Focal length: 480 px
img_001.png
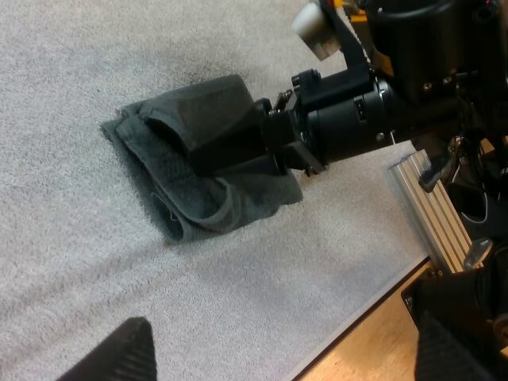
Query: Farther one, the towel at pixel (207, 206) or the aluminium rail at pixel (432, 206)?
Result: The aluminium rail
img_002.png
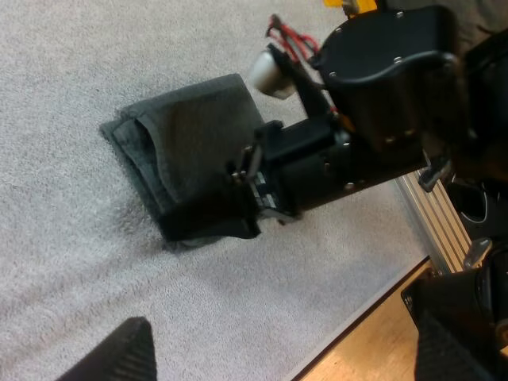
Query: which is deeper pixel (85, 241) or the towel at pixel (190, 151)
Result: The towel at pixel (190, 151)
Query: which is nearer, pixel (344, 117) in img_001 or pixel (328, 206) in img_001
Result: Pixel (344, 117) in img_001
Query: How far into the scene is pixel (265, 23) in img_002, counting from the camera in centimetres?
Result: 58.0 cm
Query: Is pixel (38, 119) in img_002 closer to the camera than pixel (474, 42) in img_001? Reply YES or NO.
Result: NO
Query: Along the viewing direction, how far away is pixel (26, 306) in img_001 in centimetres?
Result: 33.2 cm
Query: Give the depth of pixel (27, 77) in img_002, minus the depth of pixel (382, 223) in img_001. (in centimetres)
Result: -21.9 cm
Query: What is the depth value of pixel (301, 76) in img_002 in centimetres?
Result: 31.7 cm
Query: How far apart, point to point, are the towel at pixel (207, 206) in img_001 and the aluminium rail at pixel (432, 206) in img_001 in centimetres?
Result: 40.9 cm
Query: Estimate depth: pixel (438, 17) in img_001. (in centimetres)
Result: 25.4 cm
